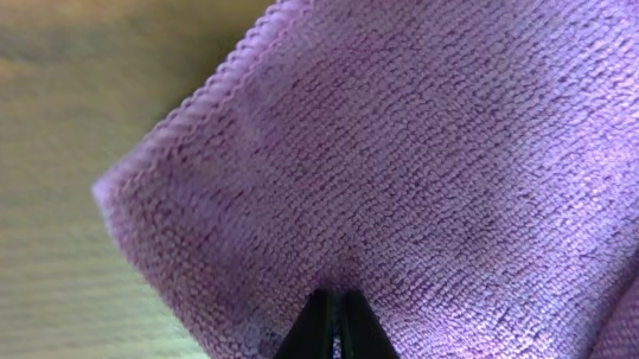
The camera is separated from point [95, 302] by 10.2 centimeters.
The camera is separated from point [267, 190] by 10.1 centimeters.
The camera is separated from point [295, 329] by 7.2 centimeters.
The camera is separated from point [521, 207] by 10.4 centimeters.
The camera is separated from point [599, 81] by 9.6 centimeters.
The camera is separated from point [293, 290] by 10.5 centimeters.
